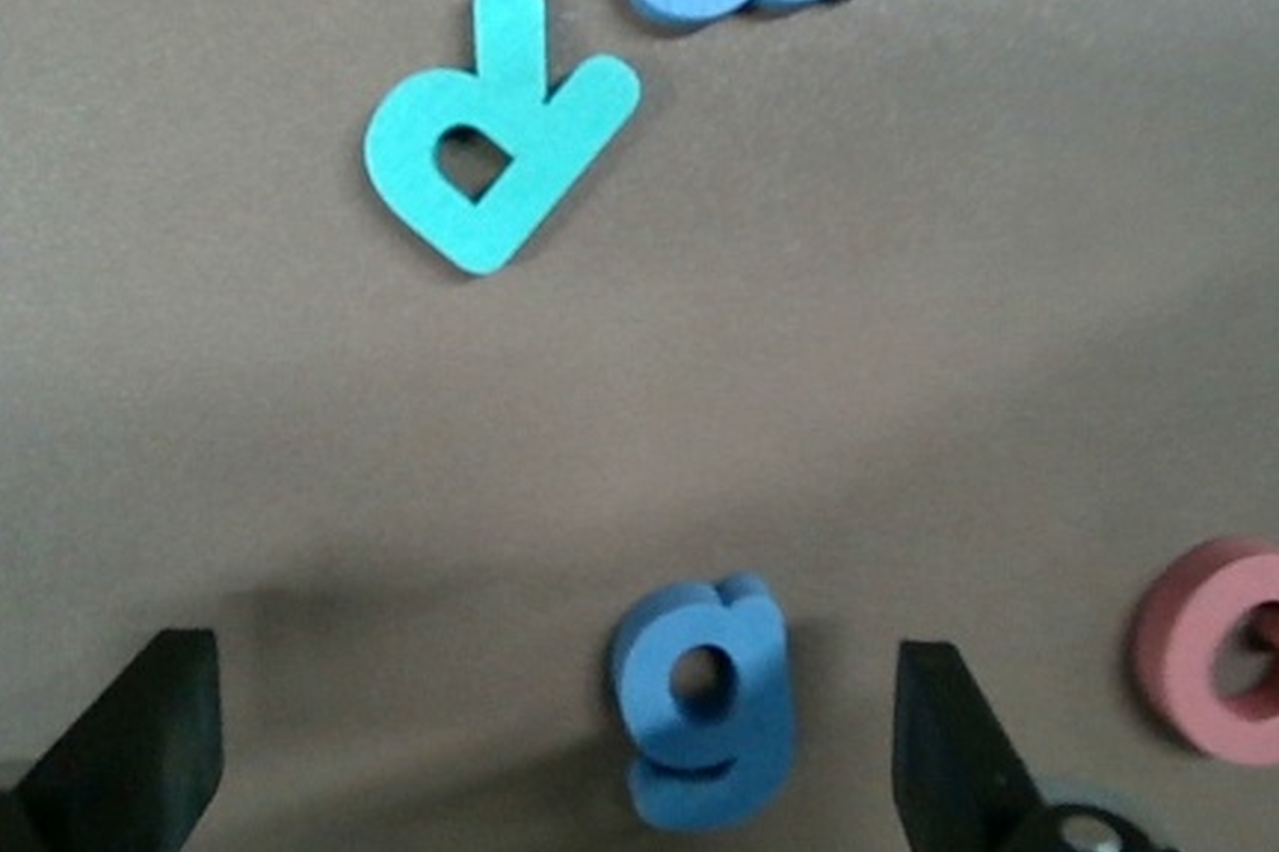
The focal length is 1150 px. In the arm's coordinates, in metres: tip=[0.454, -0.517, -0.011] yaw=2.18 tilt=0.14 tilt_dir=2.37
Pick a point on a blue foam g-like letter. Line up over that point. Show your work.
Blue foam g-like letter: at (717, 752)
Going straight down, the gripper lands at: (558, 694)
Gap right in the image ~ 0.020 m
Gap up in the image ~ -0.006 m
Image right, in the arm's axes = (cos(yaw), sin(yaw)) = (cos(2.18), sin(2.18)) = (-0.572, 0.820)
Image up, in the arm's axes = (-sin(yaw), cos(yaw)) = (-0.820, -0.572)
Move = gap right * image right + gap up * image up = 0.020 * (-0.572, 0.820) + (-0.006) * (-0.820, -0.572) = (-0.007, 0.020) m
Target = tip + move = (0.454, -0.517) + (-0.007, 0.020) = (0.447, -0.497) m
Distance to move = sqrt((-0.007)**2 + 0.020**2) = 0.021 m
Lined up before the move (within 0.02 m)? 0.021 >= 0.02, so no
